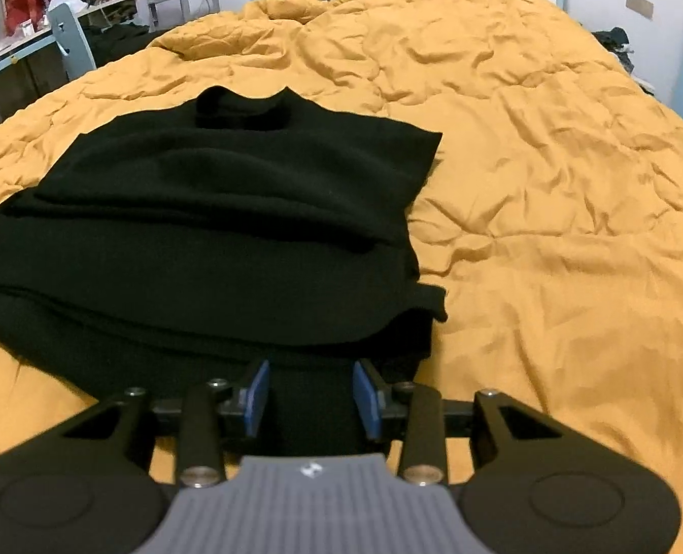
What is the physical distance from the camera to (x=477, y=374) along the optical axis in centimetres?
20.6

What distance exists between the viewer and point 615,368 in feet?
0.615

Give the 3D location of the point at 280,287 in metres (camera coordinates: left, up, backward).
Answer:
(0.040, -0.007, -0.249)

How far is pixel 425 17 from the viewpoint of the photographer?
63.2cm

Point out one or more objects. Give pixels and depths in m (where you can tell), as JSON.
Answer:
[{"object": "mustard-yellow quilt", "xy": [546, 200], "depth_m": 0.342}, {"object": "desk", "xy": [13, 63]}]

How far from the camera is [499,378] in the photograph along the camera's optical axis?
0.205 meters

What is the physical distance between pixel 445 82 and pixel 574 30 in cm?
32.1

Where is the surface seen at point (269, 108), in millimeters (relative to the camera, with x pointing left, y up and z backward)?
(94, 226, -469)

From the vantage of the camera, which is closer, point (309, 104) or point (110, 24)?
point (309, 104)

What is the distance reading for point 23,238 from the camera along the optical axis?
29.0cm

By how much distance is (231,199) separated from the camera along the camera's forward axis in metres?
0.309

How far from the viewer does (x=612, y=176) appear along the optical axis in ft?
1.063

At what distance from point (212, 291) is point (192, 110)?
14.99 inches

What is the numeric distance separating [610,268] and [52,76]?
10.309 feet

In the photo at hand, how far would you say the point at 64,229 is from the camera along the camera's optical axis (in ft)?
0.997

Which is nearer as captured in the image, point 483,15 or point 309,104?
point 309,104

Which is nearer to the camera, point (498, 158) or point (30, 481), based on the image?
point (30, 481)

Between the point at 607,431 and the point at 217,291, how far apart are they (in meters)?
0.267
